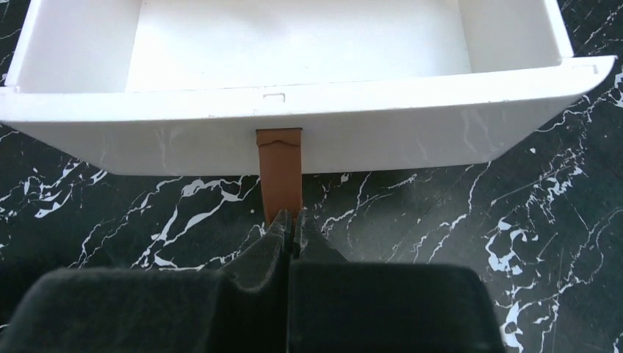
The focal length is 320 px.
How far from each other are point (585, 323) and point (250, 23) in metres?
0.317

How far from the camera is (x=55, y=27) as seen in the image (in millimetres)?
158

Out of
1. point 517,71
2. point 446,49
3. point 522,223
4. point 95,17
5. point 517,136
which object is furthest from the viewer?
point 522,223

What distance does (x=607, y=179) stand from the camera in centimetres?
25.7

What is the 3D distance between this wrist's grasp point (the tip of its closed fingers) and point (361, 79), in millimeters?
109

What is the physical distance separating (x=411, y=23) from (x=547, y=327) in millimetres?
234

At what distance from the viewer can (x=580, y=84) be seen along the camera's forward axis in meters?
0.120

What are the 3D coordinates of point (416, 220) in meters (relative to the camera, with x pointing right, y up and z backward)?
(0.083, -0.033, -0.255)

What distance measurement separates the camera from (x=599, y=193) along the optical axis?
25.4 cm

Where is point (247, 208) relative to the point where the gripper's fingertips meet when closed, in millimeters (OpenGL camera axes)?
(-46, -6, -117)

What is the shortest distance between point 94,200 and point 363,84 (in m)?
0.266

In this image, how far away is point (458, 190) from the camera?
26.1 centimetres

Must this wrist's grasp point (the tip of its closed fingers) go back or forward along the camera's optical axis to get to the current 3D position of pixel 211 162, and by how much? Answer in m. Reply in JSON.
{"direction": "forward", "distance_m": 0.019}

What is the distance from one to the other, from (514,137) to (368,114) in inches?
3.10

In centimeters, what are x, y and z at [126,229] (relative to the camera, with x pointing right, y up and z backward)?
(-15.6, -4.1, -26.6)

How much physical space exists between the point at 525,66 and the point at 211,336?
0.594ft

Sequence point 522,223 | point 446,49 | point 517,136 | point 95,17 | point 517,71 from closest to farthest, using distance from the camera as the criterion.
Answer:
point 517,71 → point 517,136 → point 95,17 → point 446,49 → point 522,223

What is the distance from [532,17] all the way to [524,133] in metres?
0.055

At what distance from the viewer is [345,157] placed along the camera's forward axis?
0.166 m

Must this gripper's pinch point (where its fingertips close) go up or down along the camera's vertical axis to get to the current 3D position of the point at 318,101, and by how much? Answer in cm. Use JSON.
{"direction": "up", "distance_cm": 4.8}

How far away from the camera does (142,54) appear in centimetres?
21.4

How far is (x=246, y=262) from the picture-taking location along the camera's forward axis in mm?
85

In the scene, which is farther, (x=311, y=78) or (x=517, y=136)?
(x=311, y=78)

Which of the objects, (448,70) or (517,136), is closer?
(517,136)

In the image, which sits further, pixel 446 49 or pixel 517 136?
pixel 446 49

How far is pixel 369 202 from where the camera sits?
0.262m

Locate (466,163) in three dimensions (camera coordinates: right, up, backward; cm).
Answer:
(8.8, 0.9, -18.1)
